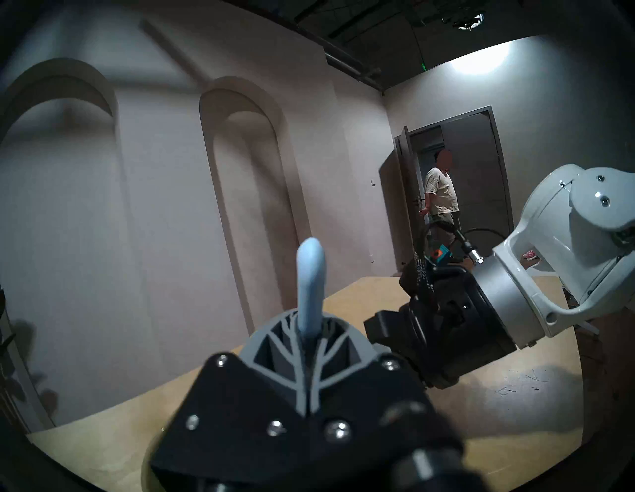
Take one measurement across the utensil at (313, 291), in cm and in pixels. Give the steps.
Physical size ~ 1.0 cm
Edges: (297, 291), (324, 291)
Size in the image = 324 - 297 = 27 px
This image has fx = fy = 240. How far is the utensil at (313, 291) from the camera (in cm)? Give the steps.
Distance from the camera = focal length * physical size / size in the image = 240 * 1.0 / 27 = 8.9 cm
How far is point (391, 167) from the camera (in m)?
3.928
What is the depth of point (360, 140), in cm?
332.2
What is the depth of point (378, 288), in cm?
74.9
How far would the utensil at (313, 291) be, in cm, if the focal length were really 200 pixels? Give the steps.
Distance from the camera = focal length * physical size / size in the image = 200 * 1.0 / 27 = 7.4 cm
